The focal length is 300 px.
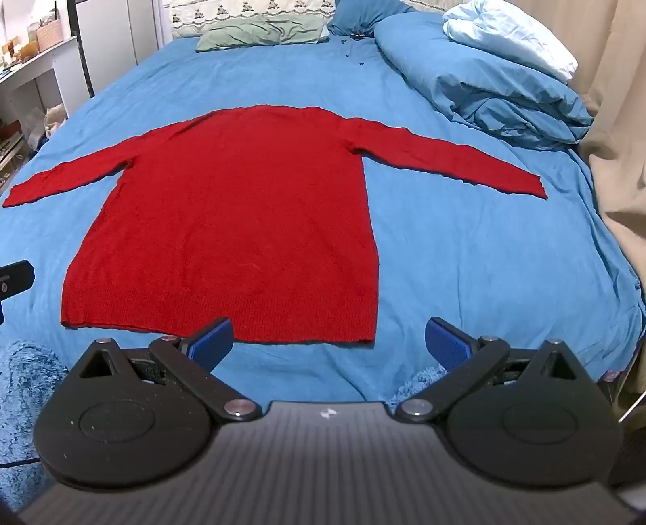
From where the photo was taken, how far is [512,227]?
471mm

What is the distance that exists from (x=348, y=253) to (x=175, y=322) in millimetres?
218

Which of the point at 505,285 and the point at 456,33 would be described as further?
the point at 456,33

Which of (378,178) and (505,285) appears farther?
(378,178)

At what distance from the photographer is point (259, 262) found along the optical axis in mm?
347

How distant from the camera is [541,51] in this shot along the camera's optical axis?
1.729 feet

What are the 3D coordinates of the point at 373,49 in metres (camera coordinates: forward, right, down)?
(1.212, 0.224, -1.014)

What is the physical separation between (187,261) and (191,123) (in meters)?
0.405

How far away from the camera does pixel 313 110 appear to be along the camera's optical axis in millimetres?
662

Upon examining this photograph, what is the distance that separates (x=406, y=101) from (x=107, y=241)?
849mm

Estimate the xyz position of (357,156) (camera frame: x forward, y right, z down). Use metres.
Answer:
(0.538, 0.055, -0.186)

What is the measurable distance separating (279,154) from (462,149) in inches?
15.90

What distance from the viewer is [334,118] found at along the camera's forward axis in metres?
0.645

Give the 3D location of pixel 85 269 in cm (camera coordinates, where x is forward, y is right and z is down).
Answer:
(29.9, -31.6, 1.8)

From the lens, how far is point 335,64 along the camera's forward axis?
1048 millimetres

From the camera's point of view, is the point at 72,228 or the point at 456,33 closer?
the point at 72,228

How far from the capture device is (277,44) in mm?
1237

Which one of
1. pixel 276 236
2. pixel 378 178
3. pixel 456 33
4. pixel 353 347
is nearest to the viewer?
pixel 353 347

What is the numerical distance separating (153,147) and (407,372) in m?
0.591

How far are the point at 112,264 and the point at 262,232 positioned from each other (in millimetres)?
208

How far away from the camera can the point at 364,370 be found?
0.933 feet

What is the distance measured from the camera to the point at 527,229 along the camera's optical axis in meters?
0.473

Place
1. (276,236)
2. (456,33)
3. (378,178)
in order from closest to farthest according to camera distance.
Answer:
1. (276,236)
2. (378,178)
3. (456,33)
